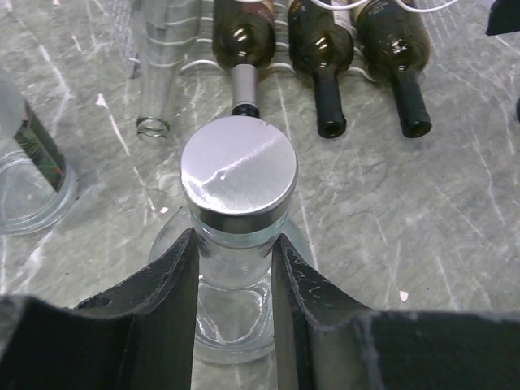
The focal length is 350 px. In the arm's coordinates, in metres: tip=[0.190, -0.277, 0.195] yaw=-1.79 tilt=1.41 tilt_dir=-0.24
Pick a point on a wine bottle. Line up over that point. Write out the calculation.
Wine bottle: at (392, 34)
Going straight down, the gripper lands at: (239, 238)
Gap right in the picture ≈ 0.173 m
Gap up in the picture ≈ 0.302 m
Picture right, in the arm's axes = (cos(yaw), sin(yaw)) = (cos(-1.79), sin(-1.79)) = (-0.217, -0.976)
Picture up, in the arm's axes = (-sin(yaw), cos(yaw)) = (0.976, -0.217)
Move = gap right × picture right + gap up × picture up = 0.173 × (-0.217, -0.976) + 0.302 × (0.976, -0.217) = (0.257, -0.234) m
Goal = tip + move = (0.190, -0.277) + (0.257, -0.234) = (0.447, -0.511) m
Distance to move = √(0.257² + (-0.234)²) = 0.348 m
Lined up before the move (within 0.02 m)? 0.348 ≥ 0.02, so no
